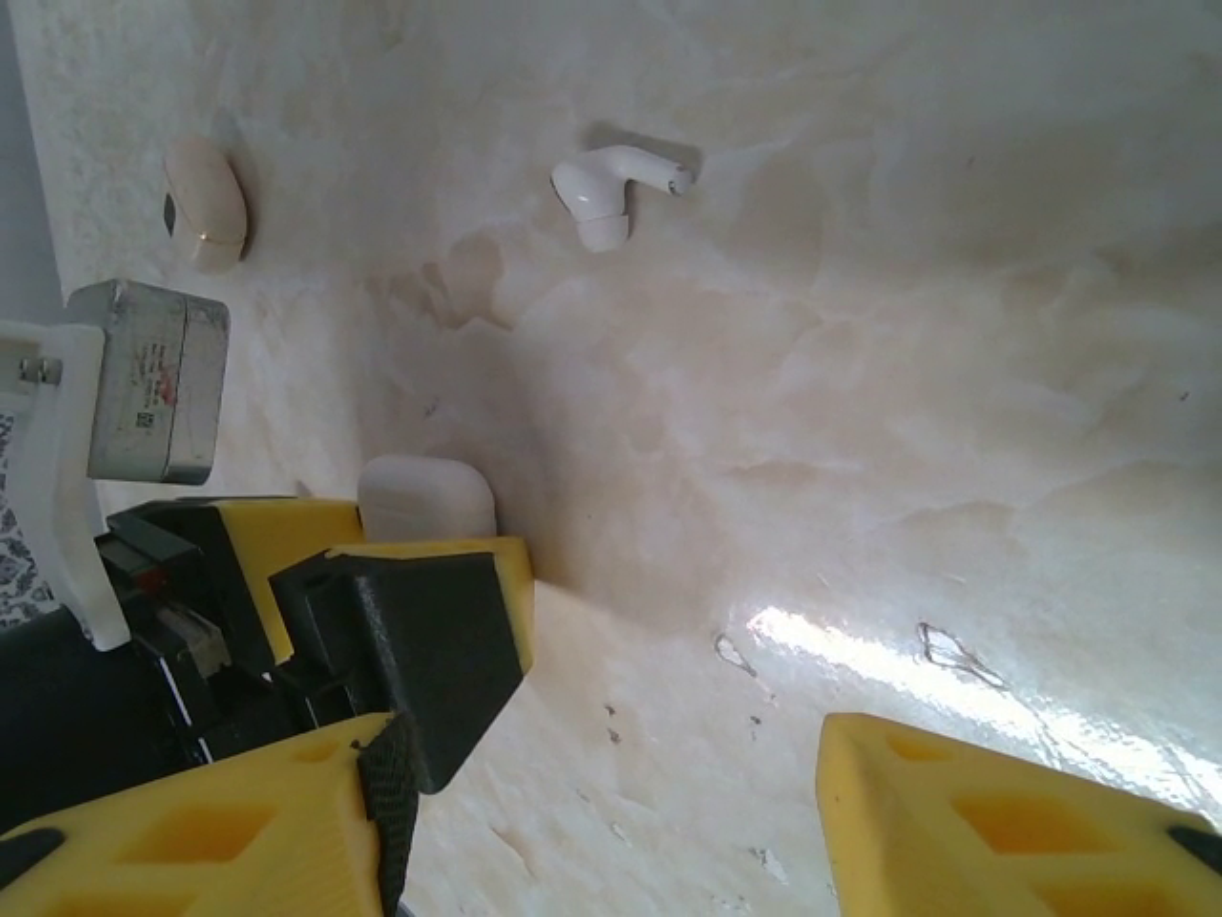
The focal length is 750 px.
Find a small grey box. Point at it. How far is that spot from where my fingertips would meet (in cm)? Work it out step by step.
Where the fingertips would meet: at (616, 750), depth ≈ 9.3 cm
Small grey box: at (149, 384), depth ≈ 16.0 cm
Forward = object depth - fingertip depth = 16.0 - 9.3 = 6.7 cm
Right of the fingertips ≈ -10.0 cm
Down from the fingertips ≈ -5.3 cm
Distance = √(forward² + right² + down²) = √(6.7² + (-10.0)² + (-5.3)²) = 13.2 cm
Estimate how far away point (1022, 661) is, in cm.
13.3
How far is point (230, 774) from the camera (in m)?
0.073
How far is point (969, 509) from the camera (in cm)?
13.4
